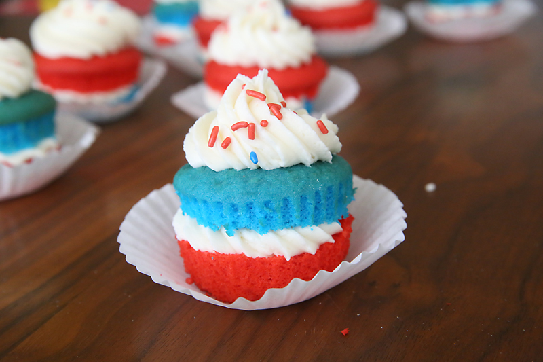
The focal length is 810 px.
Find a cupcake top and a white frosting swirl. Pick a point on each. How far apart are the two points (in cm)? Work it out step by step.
Cupcake top: at (258, 130), depth ≈ 28.3 cm
White frosting swirl: at (254, 238), depth ≈ 28.2 cm
Offset across the image ≈ 3.7 cm
Depth offset = 28.3 - 28.2 = 0.1 cm
Distance = √(offset across the image² + depth offset²) = √(3.7² + 0.1²) = 3.7 cm
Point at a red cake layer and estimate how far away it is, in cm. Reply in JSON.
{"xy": [259, 269], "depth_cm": 28.5}
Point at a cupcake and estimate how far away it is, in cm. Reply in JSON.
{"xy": [260, 194], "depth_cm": 27.4}
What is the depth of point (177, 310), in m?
0.295
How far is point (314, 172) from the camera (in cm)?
28.2
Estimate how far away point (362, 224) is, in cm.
31.9
